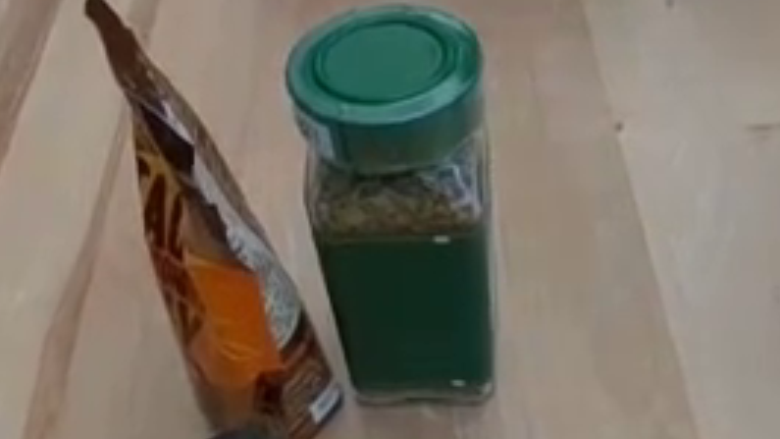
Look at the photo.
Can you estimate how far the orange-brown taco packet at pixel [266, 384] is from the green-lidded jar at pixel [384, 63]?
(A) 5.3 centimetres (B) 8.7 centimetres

B

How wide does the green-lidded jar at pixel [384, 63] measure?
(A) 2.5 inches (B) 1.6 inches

B

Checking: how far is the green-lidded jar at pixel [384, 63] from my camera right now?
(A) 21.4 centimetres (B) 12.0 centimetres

A

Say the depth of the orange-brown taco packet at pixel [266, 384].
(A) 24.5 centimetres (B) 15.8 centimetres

A

